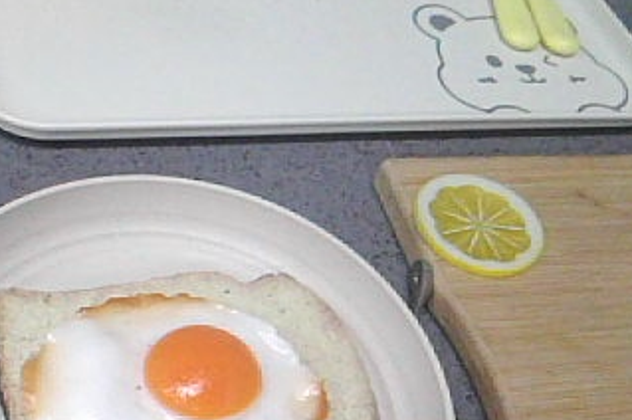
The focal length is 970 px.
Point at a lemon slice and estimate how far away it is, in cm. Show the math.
Position in the image: (480, 224)
Endpoints: (419, 194), (539, 255)
Span in the image = √((539 − 419)² + (255 − 194)²) = 135 px
Physical span ≈ 5.9 cm
Depth = focal length × physical span ÷ span in the image = 970 × 5.9 ÷ 135 = 42.4 cm
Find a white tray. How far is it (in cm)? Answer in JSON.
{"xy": [163, 26], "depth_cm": 49.9}
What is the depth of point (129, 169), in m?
0.43
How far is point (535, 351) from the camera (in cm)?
39.2
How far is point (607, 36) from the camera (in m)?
0.56
